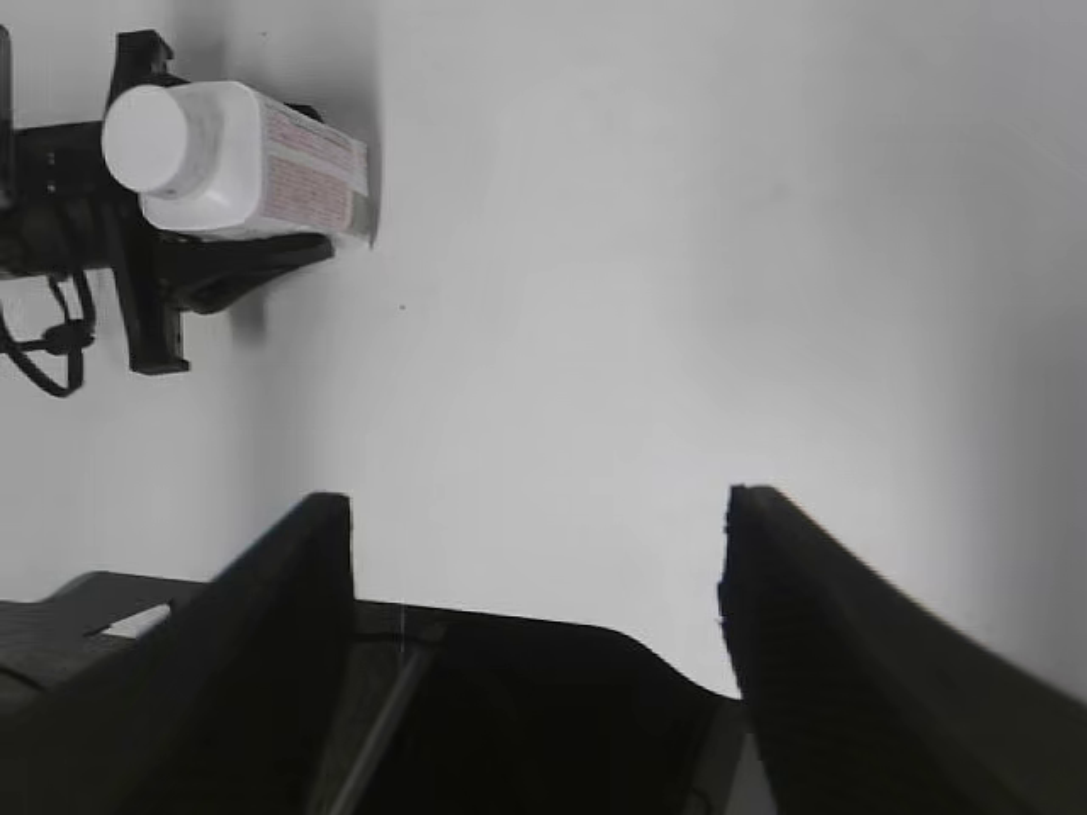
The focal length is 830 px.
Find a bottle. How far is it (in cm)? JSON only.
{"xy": [257, 162], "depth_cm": 32.1}
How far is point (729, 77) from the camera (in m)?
0.360
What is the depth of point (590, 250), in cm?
38.4
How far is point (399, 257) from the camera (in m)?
0.417
